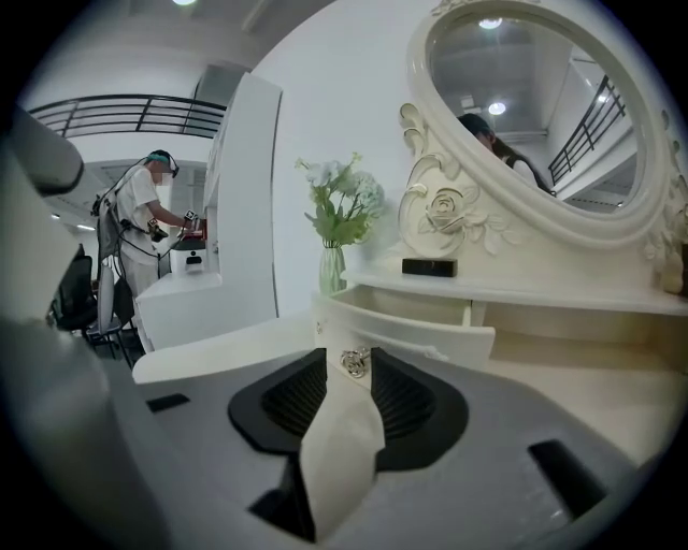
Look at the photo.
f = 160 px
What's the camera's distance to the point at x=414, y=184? 26.1cm.
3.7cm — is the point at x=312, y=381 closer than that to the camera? no
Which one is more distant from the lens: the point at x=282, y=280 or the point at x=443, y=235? the point at x=282, y=280
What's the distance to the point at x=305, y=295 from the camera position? It's about 59.5cm away.
